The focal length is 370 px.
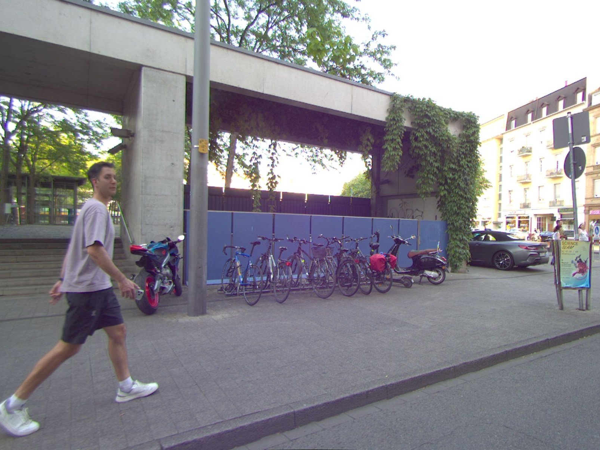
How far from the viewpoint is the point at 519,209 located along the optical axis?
5587cm

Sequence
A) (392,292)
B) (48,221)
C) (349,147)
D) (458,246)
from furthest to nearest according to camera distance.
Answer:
(349,147)
(458,246)
(392,292)
(48,221)

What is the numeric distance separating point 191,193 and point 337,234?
479 cm

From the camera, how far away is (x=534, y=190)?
53.1 meters

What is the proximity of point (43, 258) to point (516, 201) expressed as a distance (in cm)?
6526

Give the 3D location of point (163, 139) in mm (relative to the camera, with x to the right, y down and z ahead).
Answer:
(-2632, -1595, 7283)

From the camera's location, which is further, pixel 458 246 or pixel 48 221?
pixel 458 246

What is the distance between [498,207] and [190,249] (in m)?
66.0

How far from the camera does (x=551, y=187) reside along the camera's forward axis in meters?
50.2

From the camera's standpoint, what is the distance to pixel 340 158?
47.4 feet

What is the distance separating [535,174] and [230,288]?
192 ft

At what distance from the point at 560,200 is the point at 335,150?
157ft

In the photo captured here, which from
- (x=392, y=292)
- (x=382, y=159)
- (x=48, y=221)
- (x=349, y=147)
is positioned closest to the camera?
(x=48, y=221)

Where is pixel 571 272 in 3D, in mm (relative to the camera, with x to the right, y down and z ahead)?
(5088, 844, 6720)

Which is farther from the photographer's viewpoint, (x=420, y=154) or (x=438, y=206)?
(x=438, y=206)

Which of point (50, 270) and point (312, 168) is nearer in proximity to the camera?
point (50, 270)

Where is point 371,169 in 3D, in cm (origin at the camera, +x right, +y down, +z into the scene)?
(295, -219, 1502)

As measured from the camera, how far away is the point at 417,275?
9.17 m

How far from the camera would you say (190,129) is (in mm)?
5660

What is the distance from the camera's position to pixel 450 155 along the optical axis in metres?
11.5

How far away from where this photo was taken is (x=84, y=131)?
905 inches

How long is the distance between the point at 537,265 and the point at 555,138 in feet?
26.7

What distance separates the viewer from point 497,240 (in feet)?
43.6
